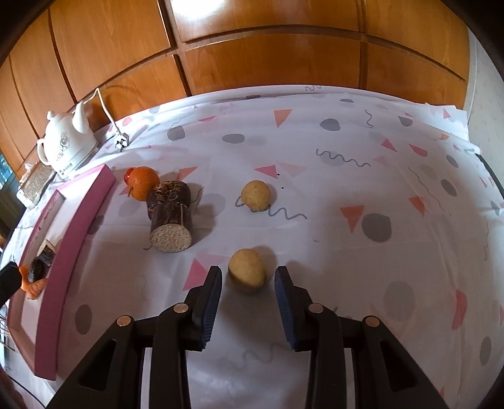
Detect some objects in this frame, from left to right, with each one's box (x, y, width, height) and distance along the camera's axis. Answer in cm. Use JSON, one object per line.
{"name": "orange fruit", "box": [127, 166, 33, 36], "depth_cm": 18.2}
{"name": "brown cut vegetable", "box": [146, 181, 45, 39], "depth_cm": 17.5}
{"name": "brown cut vegetable", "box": [150, 202, 42, 51], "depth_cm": 13.7}

